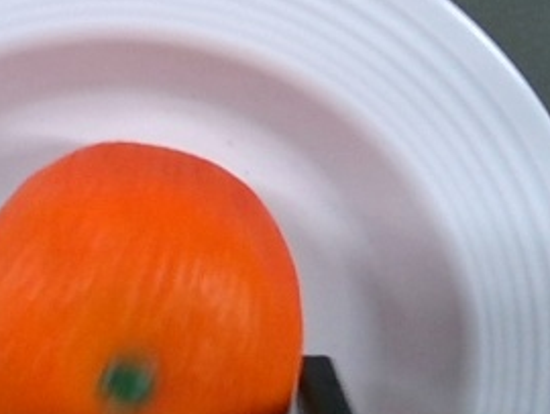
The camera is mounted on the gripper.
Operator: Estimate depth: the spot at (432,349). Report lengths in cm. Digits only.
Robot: 19.9
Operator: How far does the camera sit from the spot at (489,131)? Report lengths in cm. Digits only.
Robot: 17.8
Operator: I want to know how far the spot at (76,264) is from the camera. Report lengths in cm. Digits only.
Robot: 12.1
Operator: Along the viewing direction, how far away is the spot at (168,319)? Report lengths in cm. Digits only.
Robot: 12.1
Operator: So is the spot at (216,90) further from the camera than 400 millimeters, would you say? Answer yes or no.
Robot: No.
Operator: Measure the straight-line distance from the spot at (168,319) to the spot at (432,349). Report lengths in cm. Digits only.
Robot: 9.6
